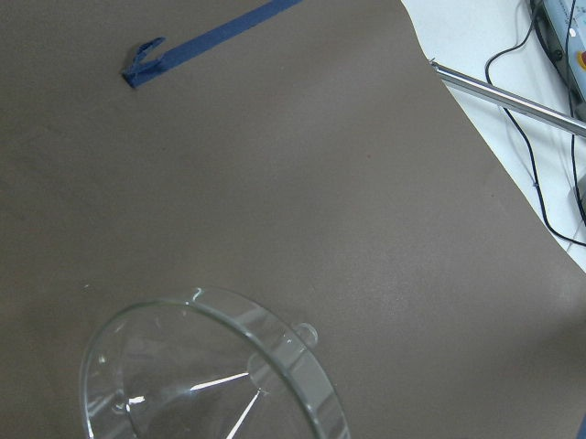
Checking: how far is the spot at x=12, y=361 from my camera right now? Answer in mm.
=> That's 178 mm.
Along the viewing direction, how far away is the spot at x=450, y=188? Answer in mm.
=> The spot at x=450, y=188 sits about 327 mm away.
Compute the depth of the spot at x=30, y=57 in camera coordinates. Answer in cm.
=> Around 21.2 cm.
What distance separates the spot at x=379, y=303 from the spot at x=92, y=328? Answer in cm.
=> Close to 16.6 cm.
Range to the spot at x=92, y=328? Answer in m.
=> Around 0.196 m.
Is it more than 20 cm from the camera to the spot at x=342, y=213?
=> yes
